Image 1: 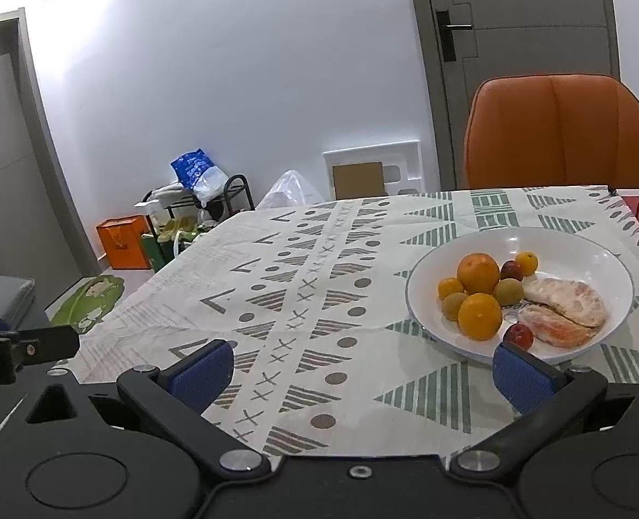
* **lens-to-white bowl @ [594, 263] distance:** 0.325 meters.
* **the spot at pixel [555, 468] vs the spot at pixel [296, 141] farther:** The spot at pixel [296, 141].
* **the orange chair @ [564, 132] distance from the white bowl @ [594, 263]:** 0.570 meters.
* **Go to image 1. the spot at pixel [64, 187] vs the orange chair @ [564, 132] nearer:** The orange chair @ [564, 132].
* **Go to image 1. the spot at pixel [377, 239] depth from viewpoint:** 0.536 meters.
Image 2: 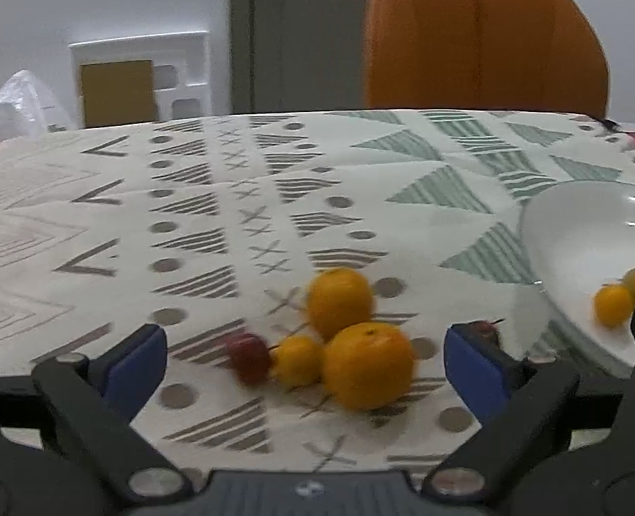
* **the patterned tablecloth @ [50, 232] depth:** 0.328 meters.
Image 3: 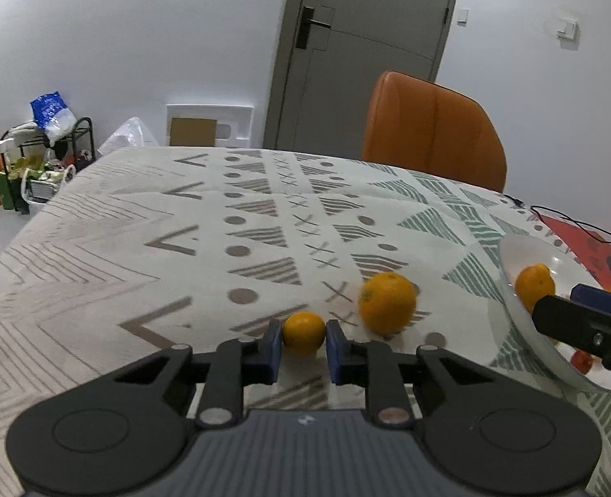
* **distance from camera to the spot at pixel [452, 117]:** 0.689 meters.
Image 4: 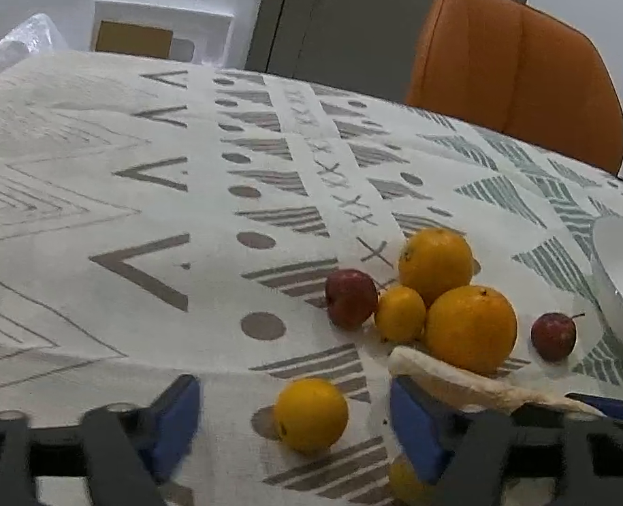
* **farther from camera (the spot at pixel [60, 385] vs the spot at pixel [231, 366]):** The spot at pixel [231, 366].
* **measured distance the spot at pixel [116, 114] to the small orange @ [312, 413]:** 0.264 meters.
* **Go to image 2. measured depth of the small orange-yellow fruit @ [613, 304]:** 0.263 meters.
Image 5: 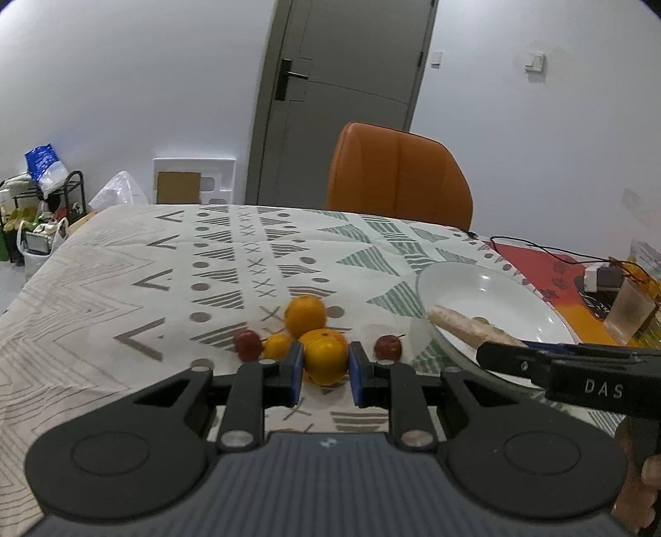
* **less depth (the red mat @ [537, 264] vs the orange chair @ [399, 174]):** The red mat.
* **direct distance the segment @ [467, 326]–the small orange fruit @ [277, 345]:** 0.136 meters.
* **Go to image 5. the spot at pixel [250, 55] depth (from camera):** 1.229 meters.
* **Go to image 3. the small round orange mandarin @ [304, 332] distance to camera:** 0.137 meters.
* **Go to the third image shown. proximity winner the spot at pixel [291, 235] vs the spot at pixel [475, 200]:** The spot at pixel [291, 235].
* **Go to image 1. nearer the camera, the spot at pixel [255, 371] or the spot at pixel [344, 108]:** The spot at pixel [255, 371].
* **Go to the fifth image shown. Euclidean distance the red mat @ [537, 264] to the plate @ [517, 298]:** 0.324 meters.
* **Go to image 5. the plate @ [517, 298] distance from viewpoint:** 0.344 meters.
